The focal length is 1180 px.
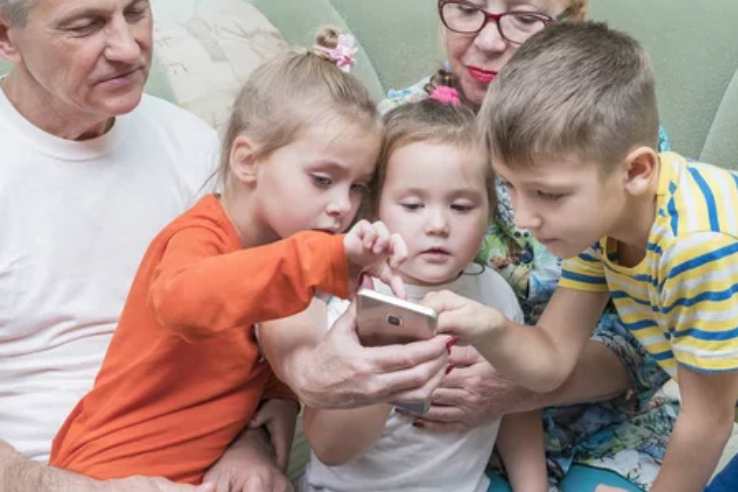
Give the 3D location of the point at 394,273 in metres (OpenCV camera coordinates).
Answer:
(0.03, 0.03, 1.42)

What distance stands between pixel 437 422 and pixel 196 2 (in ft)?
4.46

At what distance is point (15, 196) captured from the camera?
1.64 metres

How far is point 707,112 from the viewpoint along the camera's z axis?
250cm

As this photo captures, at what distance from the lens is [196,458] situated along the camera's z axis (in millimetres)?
1581

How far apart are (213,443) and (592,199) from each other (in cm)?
61

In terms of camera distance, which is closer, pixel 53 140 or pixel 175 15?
pixel 53 140

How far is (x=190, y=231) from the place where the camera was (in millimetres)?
1526

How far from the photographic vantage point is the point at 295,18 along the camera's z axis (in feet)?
8.17

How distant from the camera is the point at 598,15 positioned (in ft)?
8.48

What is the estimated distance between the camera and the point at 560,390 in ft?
5.61

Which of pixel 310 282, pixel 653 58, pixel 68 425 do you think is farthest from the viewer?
pixel 653 58

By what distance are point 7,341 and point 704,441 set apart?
0.97m

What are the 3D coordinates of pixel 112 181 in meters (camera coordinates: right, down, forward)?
(-0.37, -0.09, 1.71)

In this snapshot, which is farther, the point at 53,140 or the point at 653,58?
the point at 653,58

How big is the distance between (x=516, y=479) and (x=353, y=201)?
0.50 meters

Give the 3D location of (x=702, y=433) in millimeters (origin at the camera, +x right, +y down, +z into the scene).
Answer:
(426, 240, 1503)

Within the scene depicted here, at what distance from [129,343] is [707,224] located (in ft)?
2.46

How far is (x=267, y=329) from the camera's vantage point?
151 cm

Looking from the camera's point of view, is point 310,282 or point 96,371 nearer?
point 310,282

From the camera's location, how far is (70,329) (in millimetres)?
1695

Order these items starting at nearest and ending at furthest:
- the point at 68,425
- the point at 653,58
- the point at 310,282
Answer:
1. the point at 310,282
2. the point at 68,425
3. the point at 653,58

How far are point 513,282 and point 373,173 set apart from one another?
33 centimetres
